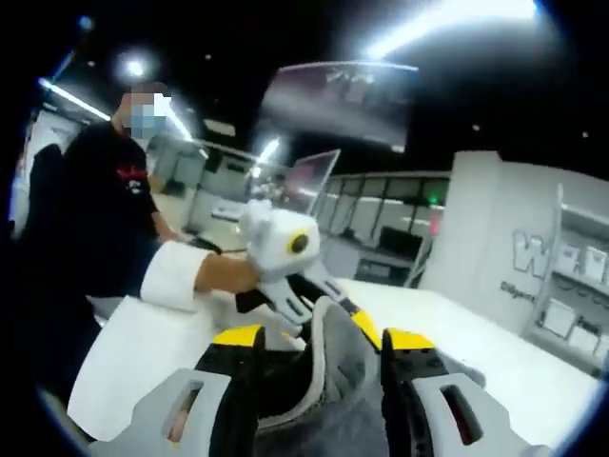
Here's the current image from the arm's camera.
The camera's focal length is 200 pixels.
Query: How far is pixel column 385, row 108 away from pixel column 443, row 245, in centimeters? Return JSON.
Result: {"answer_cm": 234.1}
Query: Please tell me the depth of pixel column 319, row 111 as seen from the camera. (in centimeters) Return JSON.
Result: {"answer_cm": 58.3}
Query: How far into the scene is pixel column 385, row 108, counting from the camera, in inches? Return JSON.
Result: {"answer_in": 19.3}
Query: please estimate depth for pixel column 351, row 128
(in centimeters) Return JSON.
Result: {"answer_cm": 54.1}
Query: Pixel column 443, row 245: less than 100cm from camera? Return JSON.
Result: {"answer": false}
